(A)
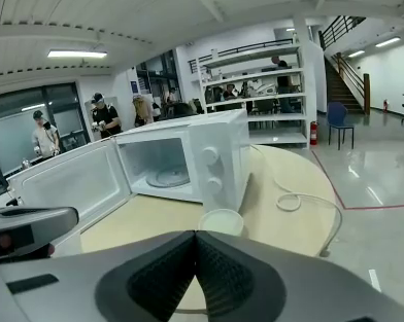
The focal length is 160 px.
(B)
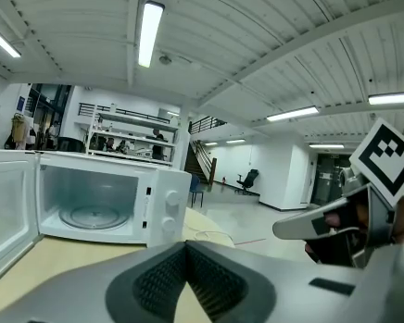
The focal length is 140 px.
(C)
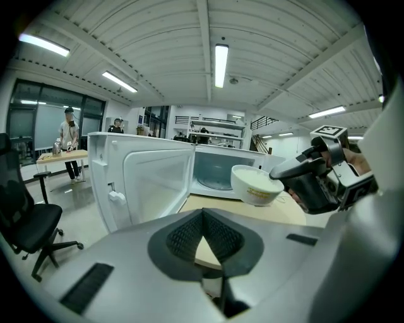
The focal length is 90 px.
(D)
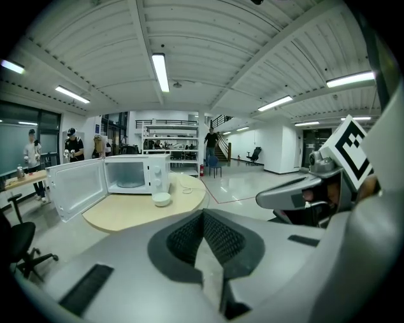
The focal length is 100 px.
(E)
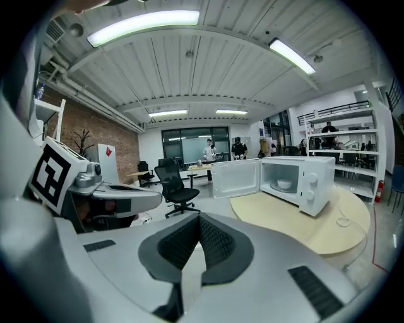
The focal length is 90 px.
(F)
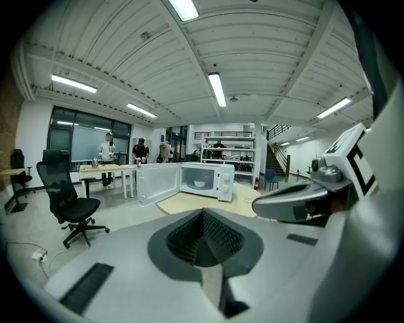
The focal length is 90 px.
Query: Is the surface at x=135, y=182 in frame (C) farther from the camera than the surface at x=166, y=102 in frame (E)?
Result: no
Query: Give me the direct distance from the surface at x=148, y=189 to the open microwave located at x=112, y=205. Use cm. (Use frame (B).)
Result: 29 centimetres
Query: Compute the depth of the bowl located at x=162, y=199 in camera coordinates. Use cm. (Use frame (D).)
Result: 47 centimetres
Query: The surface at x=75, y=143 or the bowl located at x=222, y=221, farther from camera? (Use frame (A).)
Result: the surface at x=75, y=143
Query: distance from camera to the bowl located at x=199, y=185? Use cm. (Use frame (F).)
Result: 81 centimetres
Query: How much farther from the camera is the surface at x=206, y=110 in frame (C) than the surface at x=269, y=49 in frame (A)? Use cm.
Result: 271 centimetres
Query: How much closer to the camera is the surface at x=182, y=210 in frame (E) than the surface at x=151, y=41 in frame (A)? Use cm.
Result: 151 centimetres
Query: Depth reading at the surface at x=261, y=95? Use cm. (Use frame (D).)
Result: 244 centimetres
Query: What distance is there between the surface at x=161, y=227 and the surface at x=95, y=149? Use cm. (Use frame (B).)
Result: 305 centimetres
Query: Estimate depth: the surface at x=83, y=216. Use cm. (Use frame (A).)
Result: 43 centimetres
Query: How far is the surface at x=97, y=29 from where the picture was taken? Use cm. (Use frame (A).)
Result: 198 centimetres
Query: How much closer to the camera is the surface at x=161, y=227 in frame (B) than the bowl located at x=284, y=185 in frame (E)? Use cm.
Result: 13 centimetres
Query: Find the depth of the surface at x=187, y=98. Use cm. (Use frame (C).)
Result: 339 centimetres
